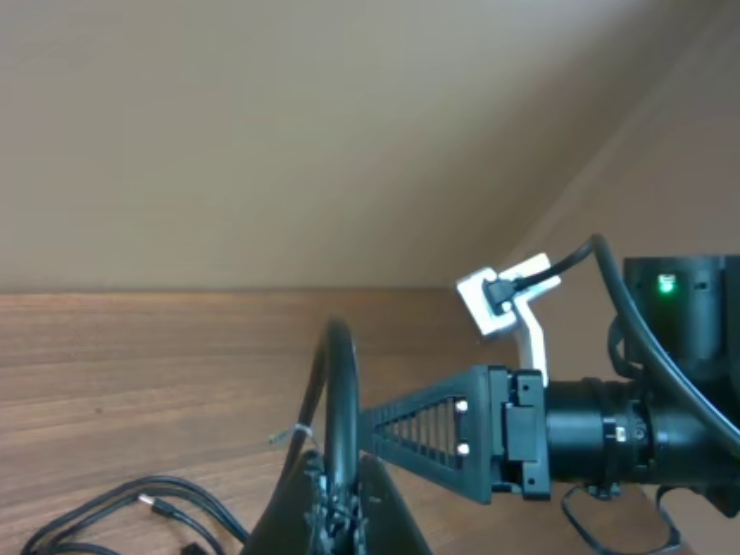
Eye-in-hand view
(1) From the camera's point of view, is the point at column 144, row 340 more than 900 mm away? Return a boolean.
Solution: False
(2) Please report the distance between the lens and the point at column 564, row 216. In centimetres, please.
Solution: Roughly 96.2 cm.
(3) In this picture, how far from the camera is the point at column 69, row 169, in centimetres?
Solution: Roughly 50.1 cm.
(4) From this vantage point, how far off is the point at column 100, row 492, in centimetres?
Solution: Roughly 46.1 cm.
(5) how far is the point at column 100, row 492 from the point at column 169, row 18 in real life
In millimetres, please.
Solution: Roughly 401 mm.
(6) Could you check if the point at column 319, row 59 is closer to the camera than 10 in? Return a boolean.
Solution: False
